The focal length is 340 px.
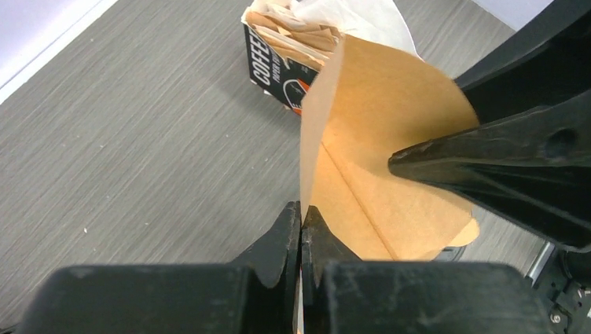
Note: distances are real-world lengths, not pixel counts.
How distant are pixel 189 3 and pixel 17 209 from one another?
0.369 meters

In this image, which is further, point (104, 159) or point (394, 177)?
point (104, 159)

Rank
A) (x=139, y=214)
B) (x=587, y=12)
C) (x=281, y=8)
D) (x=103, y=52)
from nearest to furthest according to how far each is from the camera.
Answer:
(x=587, y=12) → (x=281, y=8) → (x=139, y=214) → (x=103, y=52)

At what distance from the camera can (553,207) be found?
0.115 metres

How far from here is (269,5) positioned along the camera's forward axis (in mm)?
384

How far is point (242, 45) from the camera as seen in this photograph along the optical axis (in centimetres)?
50.6

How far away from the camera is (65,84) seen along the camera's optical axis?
0.481 meters

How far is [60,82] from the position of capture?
0.482m

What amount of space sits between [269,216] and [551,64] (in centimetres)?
37.6

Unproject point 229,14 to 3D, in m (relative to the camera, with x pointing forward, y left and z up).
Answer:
(0.518, 0.099, 0.231)

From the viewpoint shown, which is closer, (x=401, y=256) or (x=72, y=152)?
(x=401, y=256)

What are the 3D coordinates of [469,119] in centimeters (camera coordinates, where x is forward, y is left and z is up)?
(13.1, -6.8, 1.9)

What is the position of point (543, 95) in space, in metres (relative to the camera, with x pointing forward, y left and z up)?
(0.119, -0.090, 0.026)

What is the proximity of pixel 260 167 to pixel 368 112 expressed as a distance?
337 mm

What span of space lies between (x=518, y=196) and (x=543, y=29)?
0.057 metres

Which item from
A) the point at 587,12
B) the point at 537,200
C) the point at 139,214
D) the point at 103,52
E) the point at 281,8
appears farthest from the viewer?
the point at 103,52

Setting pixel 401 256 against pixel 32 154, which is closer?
pixel 401 256

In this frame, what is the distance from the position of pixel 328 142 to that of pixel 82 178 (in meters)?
0.419

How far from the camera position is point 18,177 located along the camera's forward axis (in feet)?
1.474

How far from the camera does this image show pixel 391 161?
5.99 inches

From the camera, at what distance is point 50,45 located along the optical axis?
0.495 m

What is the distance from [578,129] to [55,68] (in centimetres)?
59.0

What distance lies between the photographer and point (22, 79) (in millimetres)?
481
